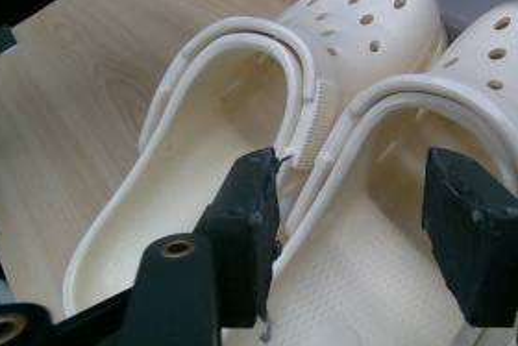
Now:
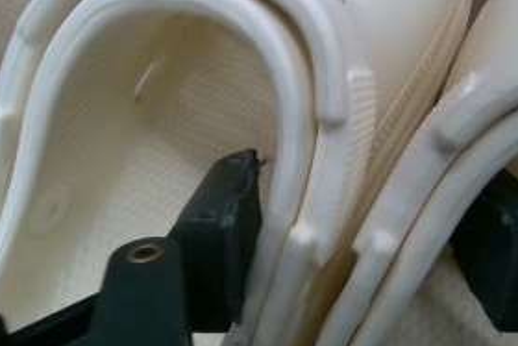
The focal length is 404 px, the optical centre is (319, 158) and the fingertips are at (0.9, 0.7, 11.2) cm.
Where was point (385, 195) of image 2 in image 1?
[329, 137]
